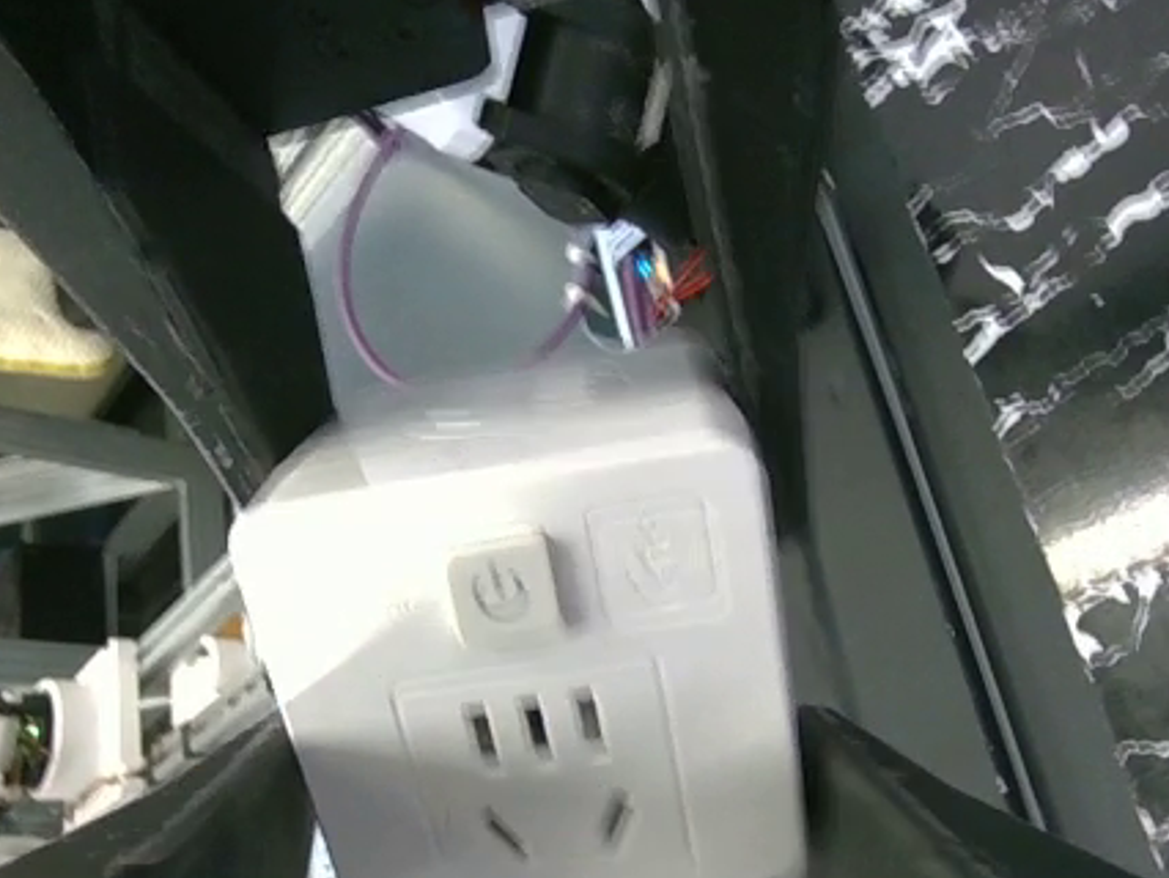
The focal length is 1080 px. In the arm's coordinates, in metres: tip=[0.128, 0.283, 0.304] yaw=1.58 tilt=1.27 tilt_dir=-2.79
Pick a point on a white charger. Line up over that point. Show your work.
White charger: pixel (506, 574)
Going straight down, the gripper lands at: (555, 719)
Gap right in the image: about 0.025 m (as if seen from straight overhead; perspective puts the point's pixel left of the landing spot)
Gap up in the image: about 0.010 m
Image right, in the arm's axes = (cos(yaw), sin(yaw)) = (cos(1.58), sin(1.58)) = (-0.009, 1.000)
Image up, in the arm's axes = (-sin(yaw), cos(yaw)) = (-1.000, -0.009)
Move = gap right * image right + gap up * image up = 0.025 * (-0.009, 1.000) + 0.010 * (-1.000, -0.009) = (-0.010, 0.025) m
New position = tip + move = (0.128, 0.283) + (-0.010, 0.025) = (0.118, 0.308) m
Length of the move = sqrt((-0.010)^2 + 0.025^2) = 0.027 m
Lined up to begin with (within 0.02 m)? 0.027 >= 0.02, so no
